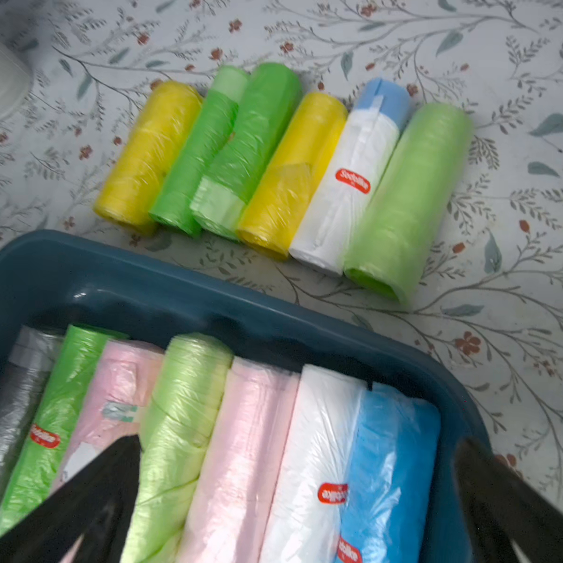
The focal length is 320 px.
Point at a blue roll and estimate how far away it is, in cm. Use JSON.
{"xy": [393, 463], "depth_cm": 17.2}
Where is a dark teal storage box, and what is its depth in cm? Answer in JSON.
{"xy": [154, 273], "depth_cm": 20.8}
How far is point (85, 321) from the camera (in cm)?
28.5
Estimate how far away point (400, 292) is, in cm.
20.6
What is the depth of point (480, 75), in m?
0.28
